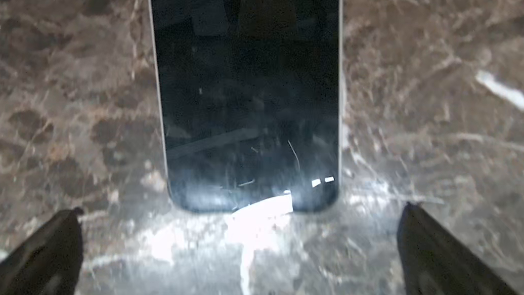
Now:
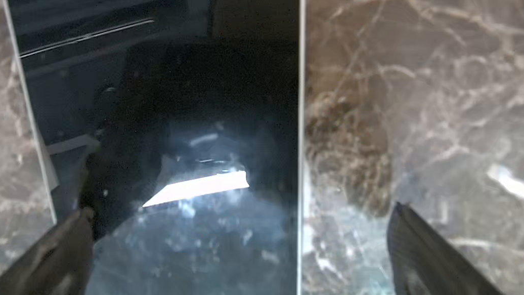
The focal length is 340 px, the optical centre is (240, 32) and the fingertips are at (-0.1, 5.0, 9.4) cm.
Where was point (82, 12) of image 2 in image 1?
out of view
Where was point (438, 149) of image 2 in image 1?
[439, 59]
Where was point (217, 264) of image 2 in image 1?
[279, 148]
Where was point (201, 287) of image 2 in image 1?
[266, 169]
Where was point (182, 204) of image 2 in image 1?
[255, 99]
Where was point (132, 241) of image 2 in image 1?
[216, 131]
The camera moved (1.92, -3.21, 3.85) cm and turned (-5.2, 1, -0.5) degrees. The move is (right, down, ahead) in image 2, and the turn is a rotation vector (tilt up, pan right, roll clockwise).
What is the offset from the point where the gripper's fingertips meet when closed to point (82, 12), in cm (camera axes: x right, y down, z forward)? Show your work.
Same point in image 1: out of view, so can't triangulate
Depth by eye ≈ 8.7 cm
Right of the camera = (x - centre x) × depth / focal length = (82 - 240) × 8.7 / 340 = -4.0 cm
Down from the camera = (y - centre y) × depth / focal length = (12 - 32) × 8.7 / 340 = -0.5 cm
Offset = (right, down, depth) - fingertips = (-4.0, -0.5, 8.7) - (-0.1, 5.0, 9.4) = (-3.9, -5.5, -0.7) cm
If I closed now, would that point be between the fingertips? no
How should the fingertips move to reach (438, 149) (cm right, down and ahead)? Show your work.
Same point in image 1: (439, 59)
Lens distortion: small
With the camera's turn undone = (439, 59) rotated by (5.2, -1, 0.5) degrees = (430, 30)
Disparity in y = 30 - 149 = -119 px
Pixels from centre = 30 - 32 = -2 px
Depth = (focal length × move down - pixels from centre × move ahead) / disparity = (340 × (-3.21) - (-2) × 3.85) / (-119) = (-1091.4 - (-7.7)) / (-119) = -1083.7 / (-119) = 9.1 cm
Right of the camera ≈ 5.3 cm
Down from the camera ≈ 2.9 cm
Offset = (right, down, depth) - fingertips = (5.3, 2.9, 9.1) - (-0.1, 5.0, 9.4) = (5.4, -2.1, -0.3) cm
If I closed now, would that point be between the fingertips? no
